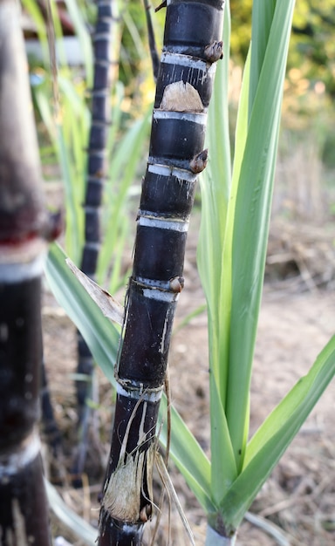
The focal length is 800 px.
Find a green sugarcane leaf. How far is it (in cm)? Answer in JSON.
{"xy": [105, 361], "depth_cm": 61.0}
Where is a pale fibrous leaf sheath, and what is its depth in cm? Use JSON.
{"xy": [99, 296], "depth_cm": 56.9}
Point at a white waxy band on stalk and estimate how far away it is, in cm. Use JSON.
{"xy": [181, 116], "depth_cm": 50.1}
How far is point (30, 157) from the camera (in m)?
0.391
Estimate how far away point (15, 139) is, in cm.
38.6
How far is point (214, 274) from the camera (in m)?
0.622
